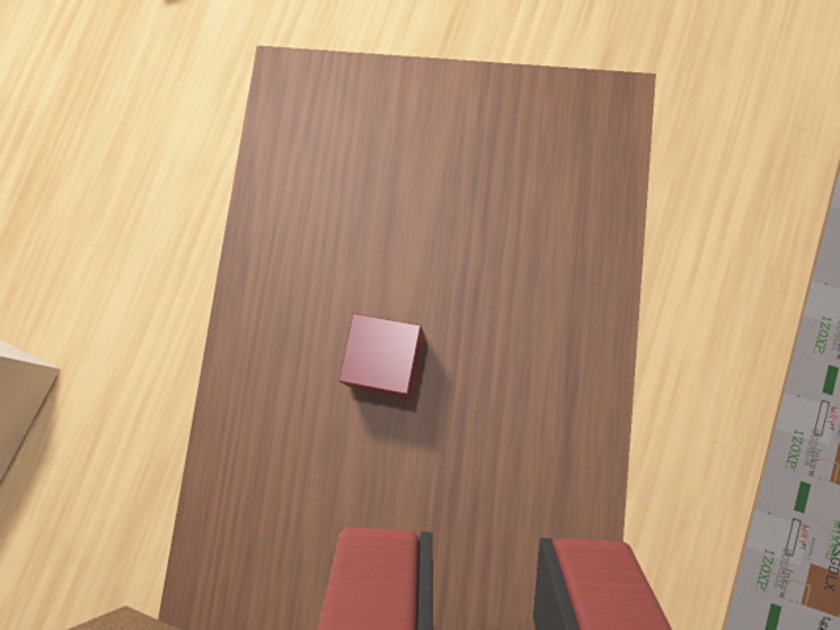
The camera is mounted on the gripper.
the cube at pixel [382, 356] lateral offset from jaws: 0.03 meters left
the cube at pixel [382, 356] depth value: 0.38 meters
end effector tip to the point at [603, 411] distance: 0.31 meters
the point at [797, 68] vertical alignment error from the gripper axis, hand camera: 0.10 meters up
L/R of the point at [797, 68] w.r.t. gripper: Right
